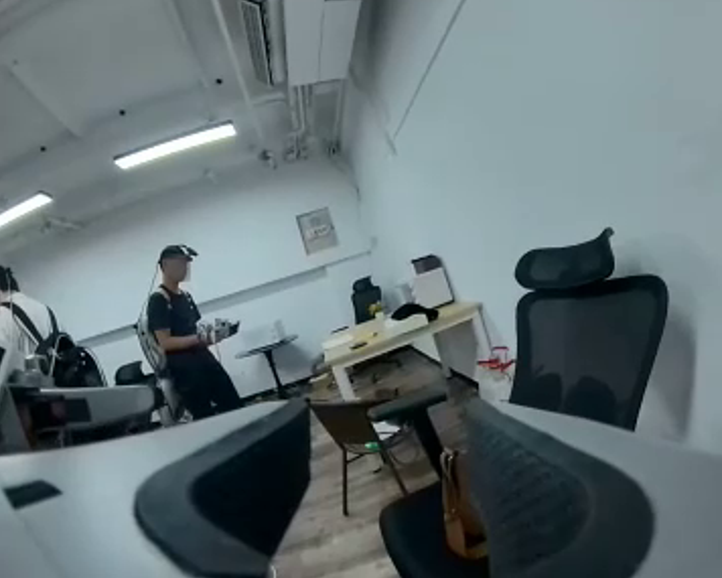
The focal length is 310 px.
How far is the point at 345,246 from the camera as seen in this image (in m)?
4.077

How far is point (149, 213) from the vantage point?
377.2 cm

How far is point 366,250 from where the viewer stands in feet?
13.478

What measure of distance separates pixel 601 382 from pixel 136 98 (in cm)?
389.1

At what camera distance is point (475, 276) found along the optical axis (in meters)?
1.778

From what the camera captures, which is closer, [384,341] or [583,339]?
[583,339]

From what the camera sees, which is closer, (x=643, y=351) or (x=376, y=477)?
(x=643, y=351)

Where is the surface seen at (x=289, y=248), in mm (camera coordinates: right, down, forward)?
(-952, -525, 3989)

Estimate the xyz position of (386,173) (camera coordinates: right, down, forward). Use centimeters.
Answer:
(22.7, -106.4, 269.7)

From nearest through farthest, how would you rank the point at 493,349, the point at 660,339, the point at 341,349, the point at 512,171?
the point at 660,339 → the point at 512,171 → the point at 493,349 → the point at 341,349

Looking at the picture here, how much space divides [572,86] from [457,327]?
71.62 inches

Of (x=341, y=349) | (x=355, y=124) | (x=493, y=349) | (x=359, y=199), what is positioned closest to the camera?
(x=493, y=349)

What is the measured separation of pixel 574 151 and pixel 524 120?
0.262 metres

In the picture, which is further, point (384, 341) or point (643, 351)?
point (384, 341)

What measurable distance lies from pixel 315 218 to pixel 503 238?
303.6 cm

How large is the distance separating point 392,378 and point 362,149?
8.179ft

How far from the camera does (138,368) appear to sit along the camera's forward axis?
7.651 feet

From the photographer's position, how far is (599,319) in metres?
0.727

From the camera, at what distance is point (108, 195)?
346.5 centimetres

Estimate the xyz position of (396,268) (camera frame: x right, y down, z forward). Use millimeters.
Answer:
(389, -220, 3352)

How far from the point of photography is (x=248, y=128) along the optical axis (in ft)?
10.708

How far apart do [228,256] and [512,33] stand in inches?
152.59

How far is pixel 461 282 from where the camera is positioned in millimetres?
1999
